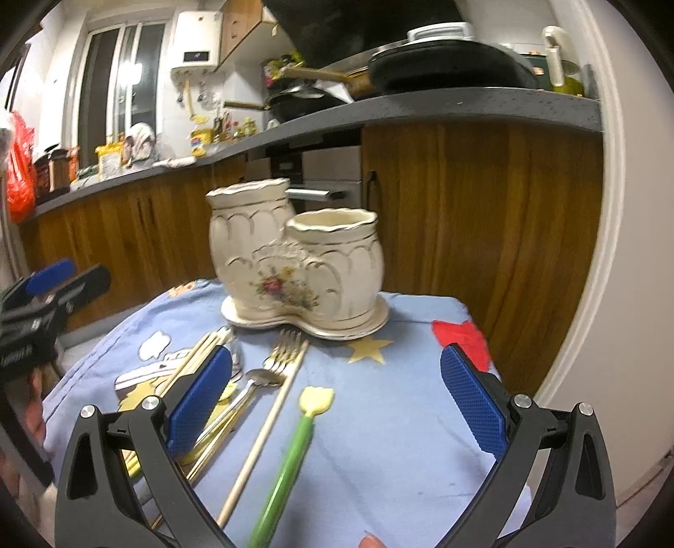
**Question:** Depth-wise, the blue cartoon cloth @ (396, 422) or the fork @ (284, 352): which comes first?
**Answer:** blue cartoon cloth

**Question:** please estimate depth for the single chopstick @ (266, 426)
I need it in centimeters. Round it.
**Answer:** 16

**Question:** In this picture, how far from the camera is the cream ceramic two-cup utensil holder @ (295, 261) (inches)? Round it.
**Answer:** 8

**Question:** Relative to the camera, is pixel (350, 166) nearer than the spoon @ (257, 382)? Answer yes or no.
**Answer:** no

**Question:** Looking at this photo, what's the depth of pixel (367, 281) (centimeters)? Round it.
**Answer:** 22

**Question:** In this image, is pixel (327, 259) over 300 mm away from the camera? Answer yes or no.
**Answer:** no

